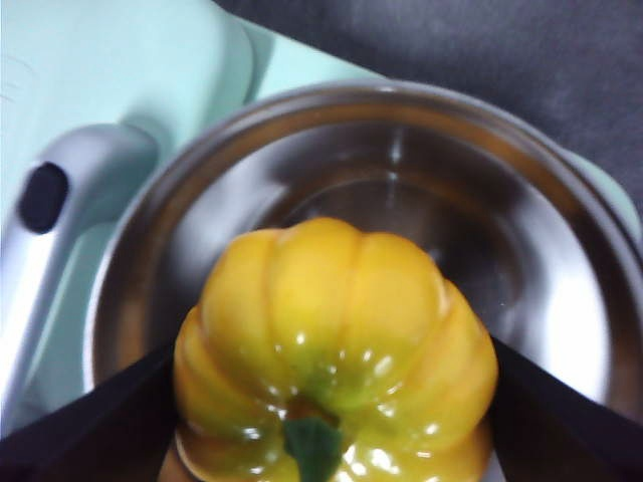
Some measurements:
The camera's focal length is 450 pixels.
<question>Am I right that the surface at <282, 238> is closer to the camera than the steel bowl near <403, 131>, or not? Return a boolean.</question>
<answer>True</answer>
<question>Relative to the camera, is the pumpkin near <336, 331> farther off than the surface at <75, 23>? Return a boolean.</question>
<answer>False</answer>
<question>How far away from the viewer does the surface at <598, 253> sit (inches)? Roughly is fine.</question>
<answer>Roughly 5 inches from the viewpoint.</answer>
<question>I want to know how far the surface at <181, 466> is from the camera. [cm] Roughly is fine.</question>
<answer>Roughly 13 centimetres from the viewpoint.</answer>
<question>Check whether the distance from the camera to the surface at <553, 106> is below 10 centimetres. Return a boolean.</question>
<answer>False</answer>
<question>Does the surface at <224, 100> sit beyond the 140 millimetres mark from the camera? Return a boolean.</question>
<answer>True</answer>
